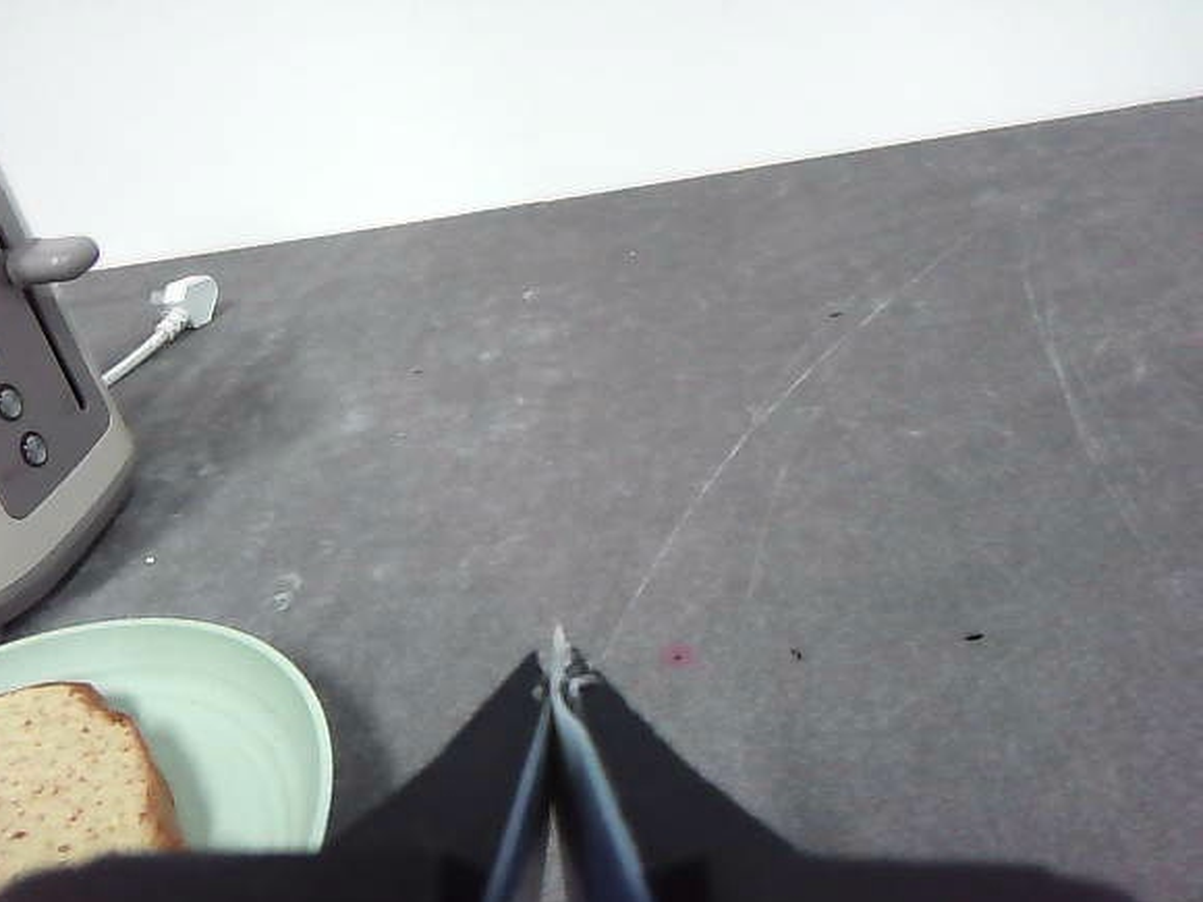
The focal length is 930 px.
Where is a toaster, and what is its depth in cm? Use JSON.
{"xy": [7, 446], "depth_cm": 35.9}
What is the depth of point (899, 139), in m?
0.730
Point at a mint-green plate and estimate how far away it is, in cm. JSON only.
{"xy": [233, 724], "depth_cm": 30.5}
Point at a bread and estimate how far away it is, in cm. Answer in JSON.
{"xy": [34, 778], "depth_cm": 27.8}
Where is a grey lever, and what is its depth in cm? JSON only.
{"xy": [44, 260], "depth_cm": 36.3}
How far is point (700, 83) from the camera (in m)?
0.716
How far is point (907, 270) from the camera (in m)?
0.527
